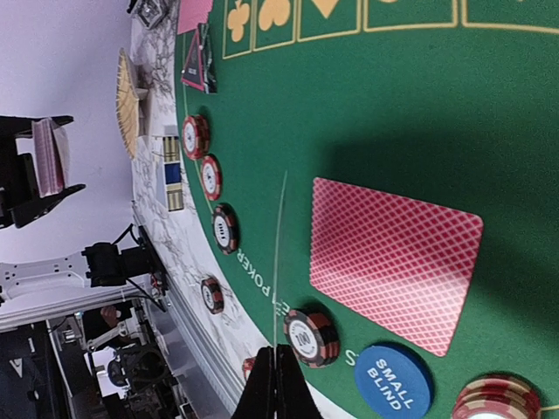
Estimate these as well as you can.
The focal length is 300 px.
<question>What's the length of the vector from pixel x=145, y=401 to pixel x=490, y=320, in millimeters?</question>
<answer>The distance is about 3454 millimetres.</answer>
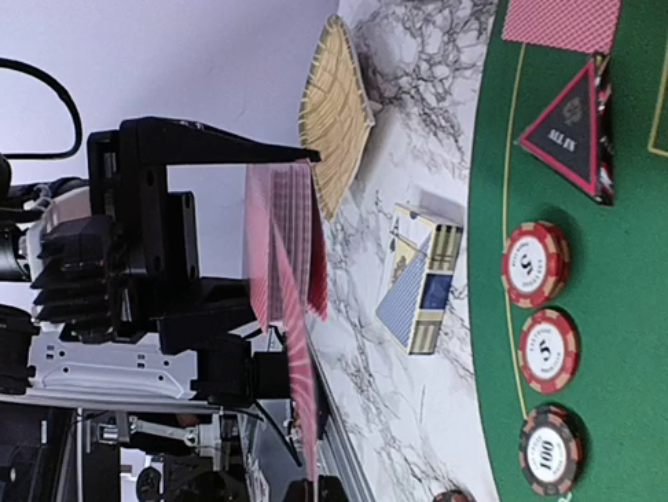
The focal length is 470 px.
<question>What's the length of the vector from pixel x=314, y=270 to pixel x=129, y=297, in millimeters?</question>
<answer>The distance is about 93 millimetres.</answer>
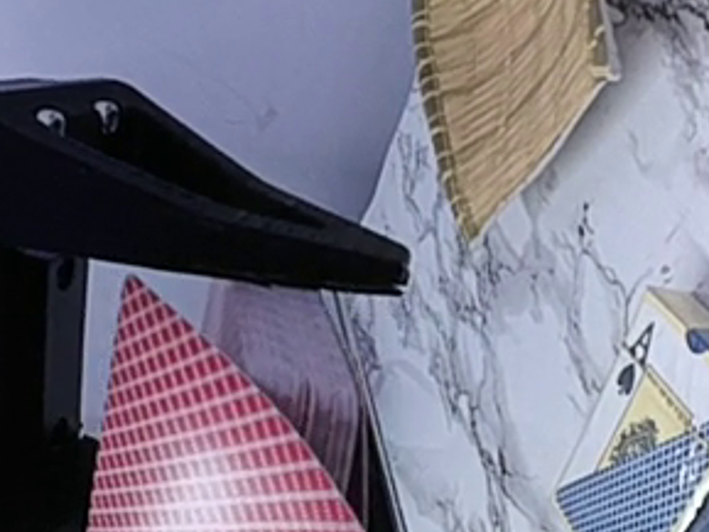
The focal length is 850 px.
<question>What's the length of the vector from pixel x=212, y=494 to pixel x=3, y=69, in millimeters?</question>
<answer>The distance is about 535 millimetres.</answer>
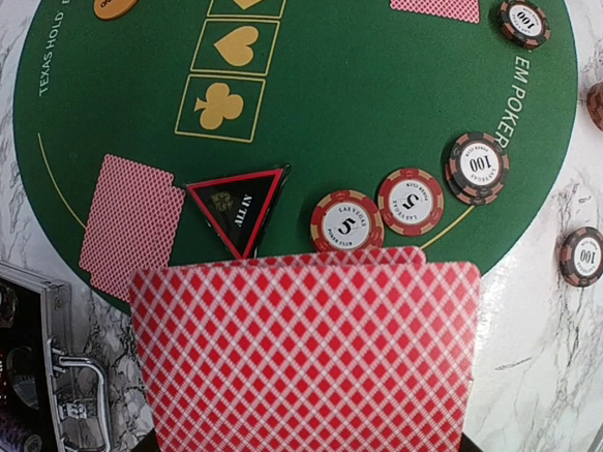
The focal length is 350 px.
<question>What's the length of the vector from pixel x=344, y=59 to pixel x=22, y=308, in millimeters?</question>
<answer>The distance is about 325 millimetres.</answer>
